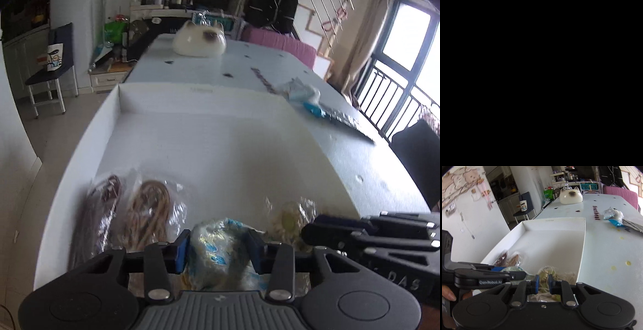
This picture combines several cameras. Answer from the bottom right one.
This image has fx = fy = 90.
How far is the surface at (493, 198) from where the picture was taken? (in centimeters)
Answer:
About 101.8 cm from the camera.
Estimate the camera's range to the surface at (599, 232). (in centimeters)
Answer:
I'd estimate 27.7 cm.
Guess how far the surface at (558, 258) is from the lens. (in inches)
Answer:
Approximately 9.5 in.
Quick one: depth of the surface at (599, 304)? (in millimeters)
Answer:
Estimated at 52 mm.
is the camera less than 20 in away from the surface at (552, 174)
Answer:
No
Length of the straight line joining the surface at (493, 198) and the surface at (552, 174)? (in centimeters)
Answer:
Looks like 135.4 cm.
